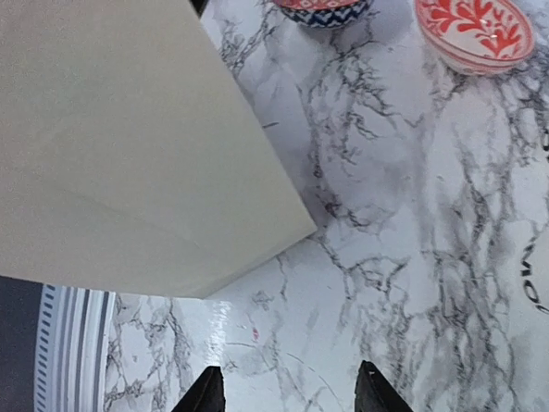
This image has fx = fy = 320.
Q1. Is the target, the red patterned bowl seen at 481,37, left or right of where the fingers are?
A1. right

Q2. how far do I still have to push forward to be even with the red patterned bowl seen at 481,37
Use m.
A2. 0.235

